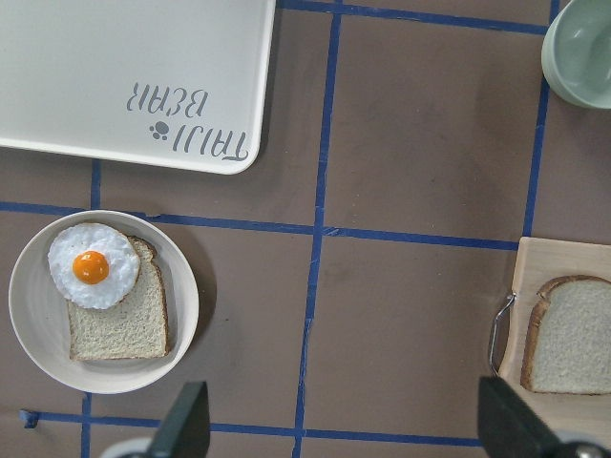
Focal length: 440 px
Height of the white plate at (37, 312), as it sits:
2.4 centimetres
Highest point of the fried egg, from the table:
3.5 centimetres
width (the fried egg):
9.5 centimetres
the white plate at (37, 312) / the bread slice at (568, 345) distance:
58.6 centimetres
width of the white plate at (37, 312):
19.8 centimetres
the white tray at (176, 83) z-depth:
47.0 centimetres
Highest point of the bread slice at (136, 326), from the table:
2.3 centimetres
